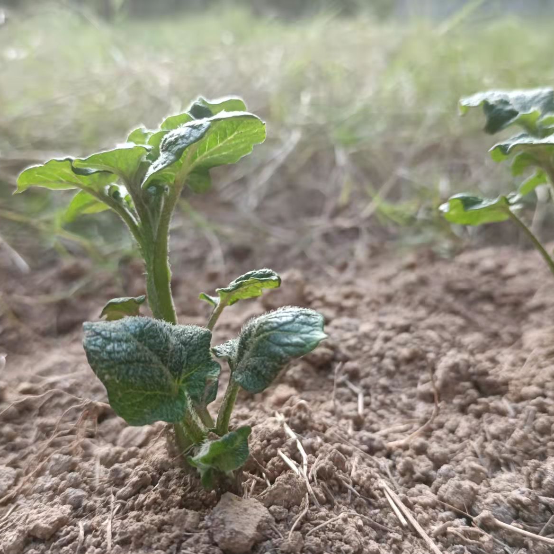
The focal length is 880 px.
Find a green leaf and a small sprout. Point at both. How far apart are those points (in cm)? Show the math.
Green leaf: at (151, 366), depth: about 28.2 cm
Small sprout: at (162, 343), depth: about 28.7 cm
Gap in the image plane: about 0.8 cm
Depth gap = 28.7 - 28.2 = 0.5 cm
Total distance = sqrt(gap in the image plane^2 + depth gap^2) = sqrt(0.8^2 + 0.5^2) = 0.9 cm
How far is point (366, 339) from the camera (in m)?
0.401
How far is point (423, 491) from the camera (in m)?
0.324
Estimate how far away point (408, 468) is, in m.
0.334
